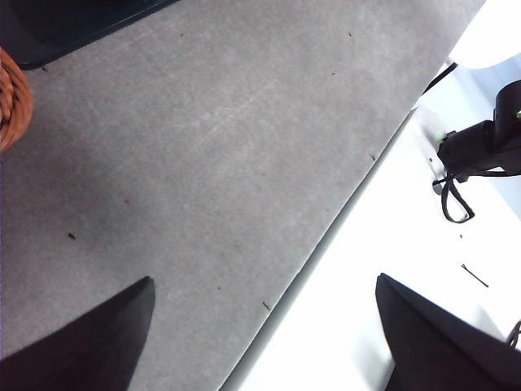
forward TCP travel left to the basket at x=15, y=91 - 10.0 centimetres
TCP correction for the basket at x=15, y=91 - 13.5 centimetres left / 5.4 centimetres up
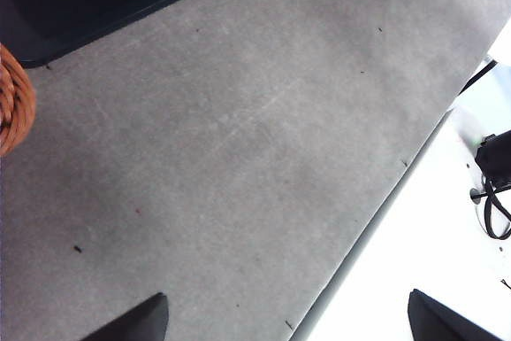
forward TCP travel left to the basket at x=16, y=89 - 10.0 centimetres
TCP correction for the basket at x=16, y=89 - 13.5 centimetres left / 5.5 centimetres up
